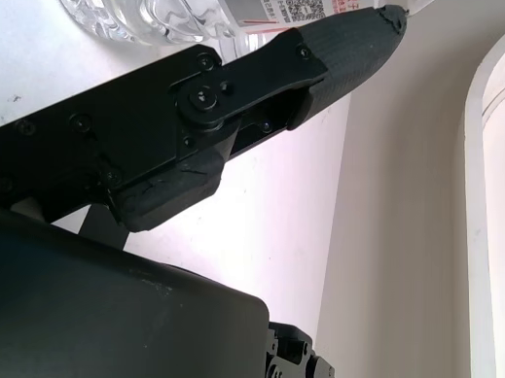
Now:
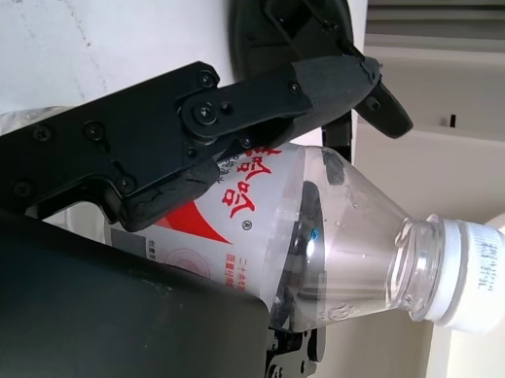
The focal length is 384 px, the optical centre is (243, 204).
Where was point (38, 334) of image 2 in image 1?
on the gripper
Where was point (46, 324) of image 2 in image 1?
on the gripper
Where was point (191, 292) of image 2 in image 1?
on the gripper
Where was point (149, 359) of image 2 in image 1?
on the gripper
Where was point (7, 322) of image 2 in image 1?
on the gripper
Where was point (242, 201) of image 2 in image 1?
out of view
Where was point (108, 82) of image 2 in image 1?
out of view
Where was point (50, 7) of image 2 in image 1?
out of view
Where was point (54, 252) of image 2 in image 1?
on the gripper
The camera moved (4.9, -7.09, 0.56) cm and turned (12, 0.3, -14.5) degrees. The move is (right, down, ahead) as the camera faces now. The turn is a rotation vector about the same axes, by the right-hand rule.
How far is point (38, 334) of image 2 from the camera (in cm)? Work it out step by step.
Match in image 1: it moves with the camera, so can't triangulate
Estimated depth ≈ 5.4 cm
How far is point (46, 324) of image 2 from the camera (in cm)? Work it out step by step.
Match in image 1: it moves with the camera, so can't triangulate
Estimated depth ≈ 5.5 cm
